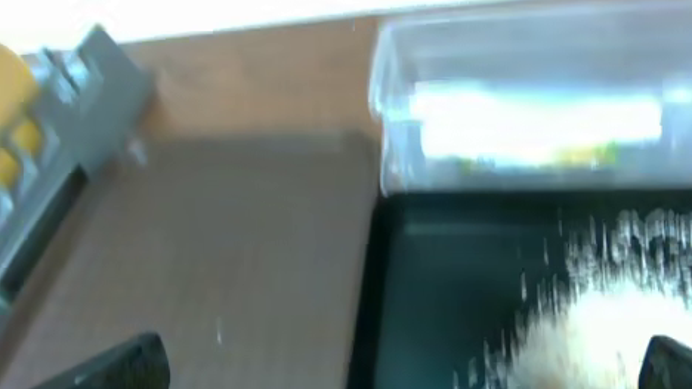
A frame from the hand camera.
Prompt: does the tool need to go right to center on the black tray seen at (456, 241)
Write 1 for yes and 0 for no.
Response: 1

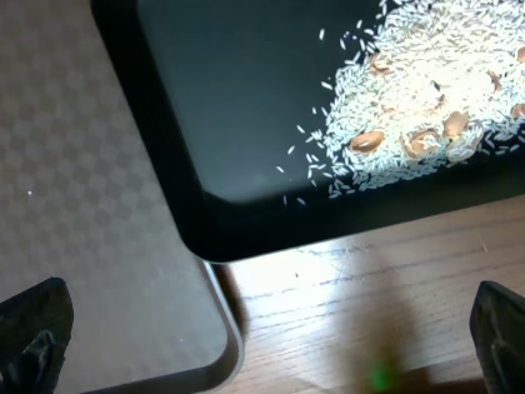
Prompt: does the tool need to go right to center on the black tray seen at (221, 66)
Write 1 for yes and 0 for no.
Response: 0

